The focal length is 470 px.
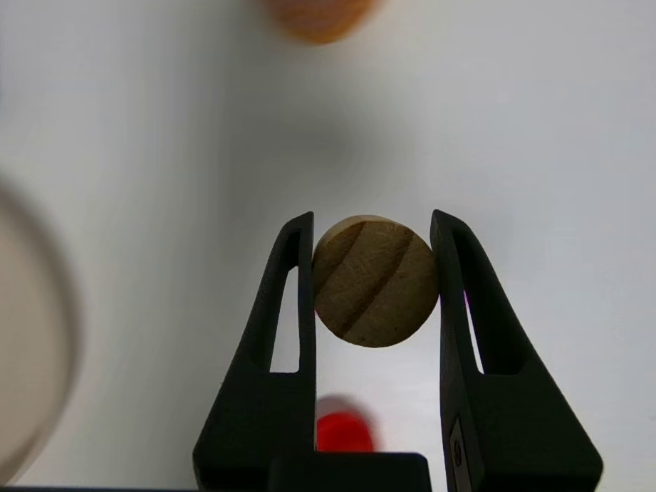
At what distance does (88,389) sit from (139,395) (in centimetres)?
3.3

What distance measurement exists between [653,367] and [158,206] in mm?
327

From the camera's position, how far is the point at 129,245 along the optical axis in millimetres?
294

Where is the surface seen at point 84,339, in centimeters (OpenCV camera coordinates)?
(-15.5, 5.9, 29.3)

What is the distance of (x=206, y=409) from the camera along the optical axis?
293 mm

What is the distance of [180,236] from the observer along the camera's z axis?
293 mm

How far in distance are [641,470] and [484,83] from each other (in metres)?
0.261

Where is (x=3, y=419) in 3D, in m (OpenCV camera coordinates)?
(-0.207, 0.111, 0.291)

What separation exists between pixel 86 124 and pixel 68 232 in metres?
0.070

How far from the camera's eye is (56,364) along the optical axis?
0.951ft

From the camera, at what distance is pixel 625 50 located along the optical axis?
287 millimetres

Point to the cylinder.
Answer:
[375, 281]

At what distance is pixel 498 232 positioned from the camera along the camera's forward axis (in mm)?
289

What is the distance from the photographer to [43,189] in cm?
29.4

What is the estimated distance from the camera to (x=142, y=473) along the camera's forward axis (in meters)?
0.292
